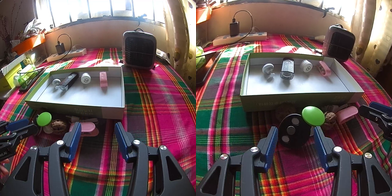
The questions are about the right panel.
Which is closest to the camera between the green disc located at column 313, row 116 and the white round cap located at column 306, row 66? Answer in a sentence.
Checking the green disc located at column 313, row 116 against the white round cap located at column 306, row 66, the one with less depth is the green disc.
Can I get the width of the green disc located at column 313, row 116 in inches? Answer in a sentence.
For the green disc located at column 313, row 116, the width is 1.3 inches.
From the camera, how far is the shallow box located at column 302, row 95 in inches? Answer in a sentence.
The shallow box located at column 302, row 95 lies at roughly 6.0 inches from the camera.
